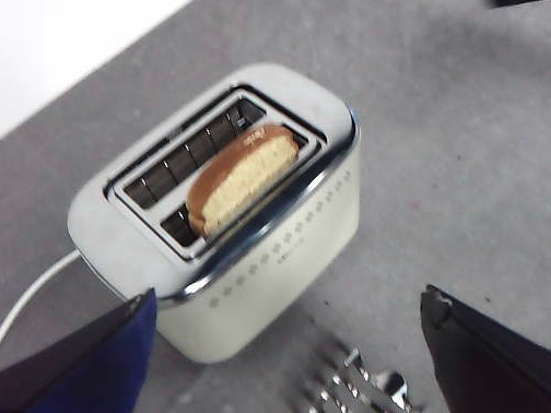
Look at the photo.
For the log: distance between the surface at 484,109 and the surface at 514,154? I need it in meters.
~0.079 m
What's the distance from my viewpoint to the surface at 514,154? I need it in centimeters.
~60.3 cm
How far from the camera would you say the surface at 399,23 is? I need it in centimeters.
~76.2 cm
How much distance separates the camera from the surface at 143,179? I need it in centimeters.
~44.1 cm
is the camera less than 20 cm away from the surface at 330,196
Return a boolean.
False
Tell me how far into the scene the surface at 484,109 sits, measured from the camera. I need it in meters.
~0.647 m
